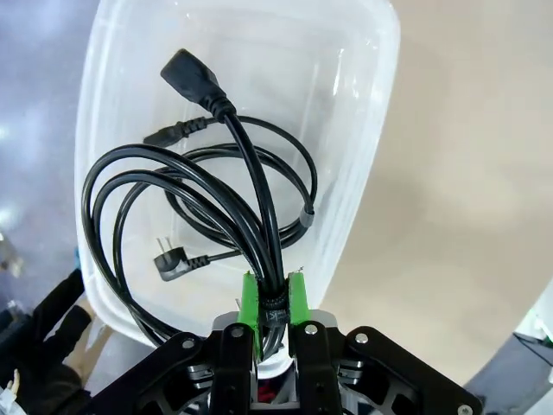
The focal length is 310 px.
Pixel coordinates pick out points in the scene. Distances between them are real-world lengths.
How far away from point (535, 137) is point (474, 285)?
196mm

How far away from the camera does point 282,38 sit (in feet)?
0.84

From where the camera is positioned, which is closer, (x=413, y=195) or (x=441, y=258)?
(x=413, y=195)

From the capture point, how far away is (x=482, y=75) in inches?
9.66

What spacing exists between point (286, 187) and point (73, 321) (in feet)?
4.36

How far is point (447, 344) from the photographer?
14.65 inches

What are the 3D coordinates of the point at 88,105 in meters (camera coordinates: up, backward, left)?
(0.081, -0.200, 0.142)

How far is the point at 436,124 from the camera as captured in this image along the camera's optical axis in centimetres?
27.2

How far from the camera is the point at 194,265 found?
316 mm

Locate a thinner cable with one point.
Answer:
[299, 176]

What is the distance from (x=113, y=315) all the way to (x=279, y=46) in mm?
302

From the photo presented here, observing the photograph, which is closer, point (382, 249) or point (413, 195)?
point (413, 195)

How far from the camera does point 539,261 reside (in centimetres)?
30.8

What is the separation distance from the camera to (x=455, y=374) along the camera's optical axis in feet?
1.29

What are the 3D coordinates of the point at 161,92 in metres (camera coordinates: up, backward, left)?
(0.115, -0.274, 0.110)

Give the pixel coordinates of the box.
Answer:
(372, 104)

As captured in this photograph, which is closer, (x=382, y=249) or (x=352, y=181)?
(x=352, y=181)

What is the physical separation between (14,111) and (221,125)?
72.31 inches

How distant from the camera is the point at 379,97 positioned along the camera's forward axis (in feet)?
0.56
